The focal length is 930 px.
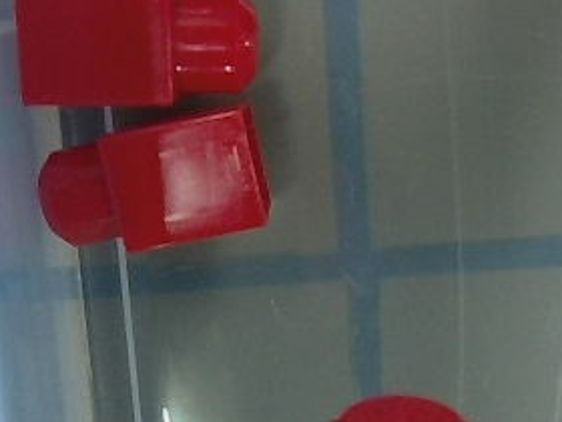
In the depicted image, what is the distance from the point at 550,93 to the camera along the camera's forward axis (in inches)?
10.76

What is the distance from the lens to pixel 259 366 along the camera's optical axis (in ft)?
0.94

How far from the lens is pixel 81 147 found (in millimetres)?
247

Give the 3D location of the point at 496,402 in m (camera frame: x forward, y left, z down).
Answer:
(0.291, -0.069, 0.061)

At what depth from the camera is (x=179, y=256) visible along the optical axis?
28.1 centimetres

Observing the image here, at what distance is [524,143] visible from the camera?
0.905 ft

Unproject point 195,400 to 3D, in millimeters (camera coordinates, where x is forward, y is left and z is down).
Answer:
(289, 27, 59)

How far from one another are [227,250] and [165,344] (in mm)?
35

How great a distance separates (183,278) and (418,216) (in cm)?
7.3

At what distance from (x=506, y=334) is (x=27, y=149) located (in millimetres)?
153

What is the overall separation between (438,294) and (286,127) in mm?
69

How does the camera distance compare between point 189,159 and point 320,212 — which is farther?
point 320,212

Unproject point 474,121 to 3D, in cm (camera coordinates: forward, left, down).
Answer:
(27.5, -5.7, -2.6)

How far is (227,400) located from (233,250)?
0.159 ft

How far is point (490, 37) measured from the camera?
0.27 m

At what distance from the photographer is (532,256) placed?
283 mm

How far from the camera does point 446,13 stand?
26.9cm

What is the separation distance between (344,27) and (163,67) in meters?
0.06

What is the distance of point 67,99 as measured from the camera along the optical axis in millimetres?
234

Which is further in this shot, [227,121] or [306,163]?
[306,163]

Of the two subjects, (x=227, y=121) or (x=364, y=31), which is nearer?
(x=227, y=121)
